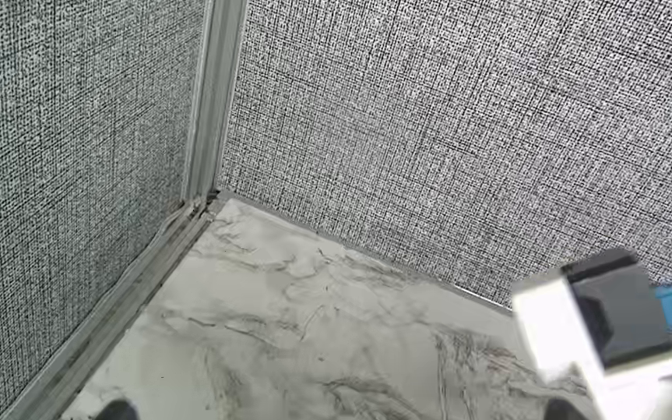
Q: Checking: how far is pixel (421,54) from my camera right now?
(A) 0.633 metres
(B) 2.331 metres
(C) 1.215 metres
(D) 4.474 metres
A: A
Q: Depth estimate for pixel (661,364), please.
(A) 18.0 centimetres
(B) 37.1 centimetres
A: A
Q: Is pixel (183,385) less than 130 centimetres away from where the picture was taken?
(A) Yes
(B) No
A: A
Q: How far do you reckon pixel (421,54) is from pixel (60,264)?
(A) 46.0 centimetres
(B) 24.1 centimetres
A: A
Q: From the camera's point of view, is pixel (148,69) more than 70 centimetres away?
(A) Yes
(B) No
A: B
